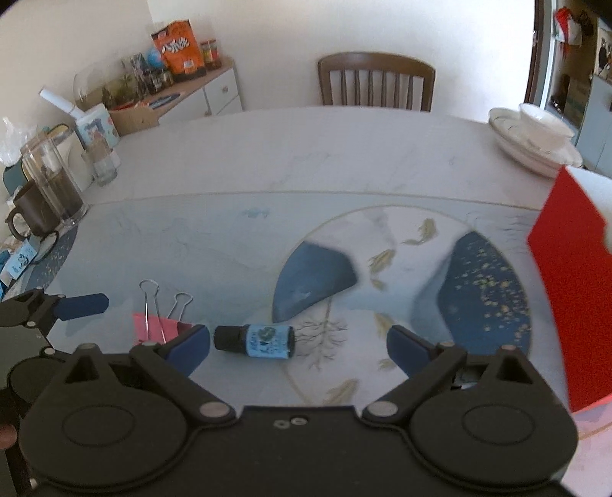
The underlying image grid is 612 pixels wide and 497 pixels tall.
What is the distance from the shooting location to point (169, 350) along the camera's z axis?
93 millimetres

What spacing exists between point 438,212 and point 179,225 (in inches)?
12.28

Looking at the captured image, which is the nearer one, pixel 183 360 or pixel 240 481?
pixel 240 481

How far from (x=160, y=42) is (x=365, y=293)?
116.4cm

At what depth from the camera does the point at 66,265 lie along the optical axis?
321mm

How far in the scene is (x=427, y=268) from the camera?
25.0cm

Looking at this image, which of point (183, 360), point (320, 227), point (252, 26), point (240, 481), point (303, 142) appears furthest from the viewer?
point (252, 26)

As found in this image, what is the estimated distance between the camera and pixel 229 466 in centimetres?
3.9

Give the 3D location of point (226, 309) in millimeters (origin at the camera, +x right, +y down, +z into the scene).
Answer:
(-66, 42, 248)

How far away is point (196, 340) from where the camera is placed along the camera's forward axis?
0.368 feet

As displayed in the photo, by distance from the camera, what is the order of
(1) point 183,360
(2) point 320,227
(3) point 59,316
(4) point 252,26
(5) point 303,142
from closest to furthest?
(1) point 183,360, (3) point 59,316, (2) point 320,227, (5) point 303,142, (4) point 252,26

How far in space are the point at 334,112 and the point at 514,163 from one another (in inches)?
13.69

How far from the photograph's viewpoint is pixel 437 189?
1.064 feet

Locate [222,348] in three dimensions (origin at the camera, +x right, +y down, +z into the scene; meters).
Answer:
(-0.060, 0.067, 0.208)

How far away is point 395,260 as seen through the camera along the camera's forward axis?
261 millimetres

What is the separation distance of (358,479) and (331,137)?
1.511 ft

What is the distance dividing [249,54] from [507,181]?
1.102m

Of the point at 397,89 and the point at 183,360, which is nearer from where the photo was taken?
the point at 183,360

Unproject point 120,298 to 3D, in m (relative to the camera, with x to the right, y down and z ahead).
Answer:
(-0.199, 0.040, 0.269)

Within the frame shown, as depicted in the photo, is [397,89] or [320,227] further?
[397,89]

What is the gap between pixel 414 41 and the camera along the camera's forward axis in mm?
790

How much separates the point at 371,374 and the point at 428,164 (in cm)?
30.5

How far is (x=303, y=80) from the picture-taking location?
1018 millimetres
